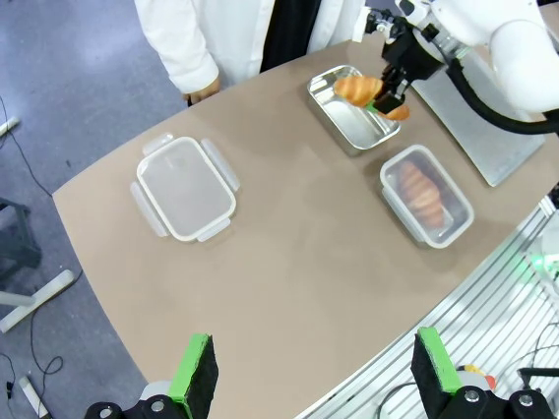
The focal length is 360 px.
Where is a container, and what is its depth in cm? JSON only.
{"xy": [427, 194], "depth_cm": 66.2}
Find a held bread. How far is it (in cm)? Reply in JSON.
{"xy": [367, 90], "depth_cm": 55.3}
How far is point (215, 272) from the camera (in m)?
0.59
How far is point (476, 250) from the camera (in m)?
0.71
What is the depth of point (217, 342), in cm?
56.5
